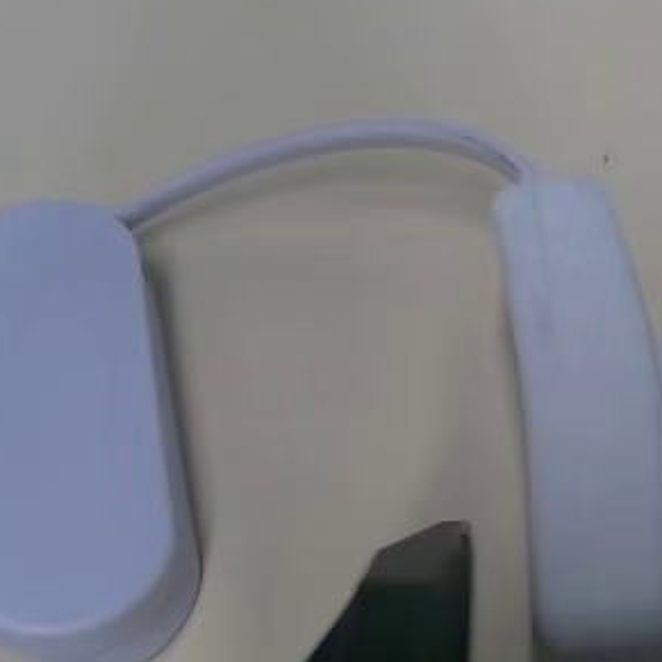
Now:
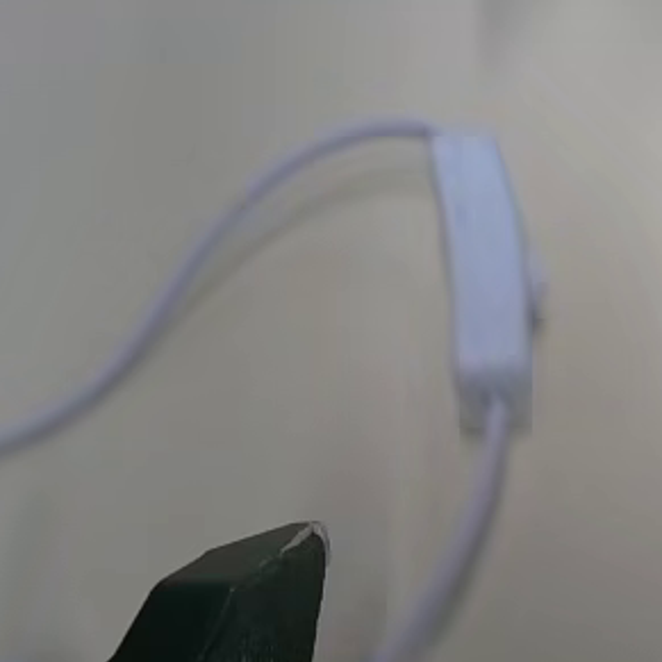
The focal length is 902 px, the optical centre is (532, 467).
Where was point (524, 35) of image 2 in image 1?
out of view
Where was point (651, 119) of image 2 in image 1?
out of view
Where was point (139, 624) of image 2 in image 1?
on the gripper
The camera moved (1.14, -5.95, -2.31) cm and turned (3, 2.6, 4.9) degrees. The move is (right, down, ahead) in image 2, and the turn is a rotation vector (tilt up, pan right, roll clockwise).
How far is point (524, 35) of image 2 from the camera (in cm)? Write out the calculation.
In image 1: out of view, so can't triangulate
Depth ~ 21.9 cm
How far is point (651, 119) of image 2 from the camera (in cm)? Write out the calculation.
In image 1: out of view, so can't triangulate
Depth ~ 19.8 cm
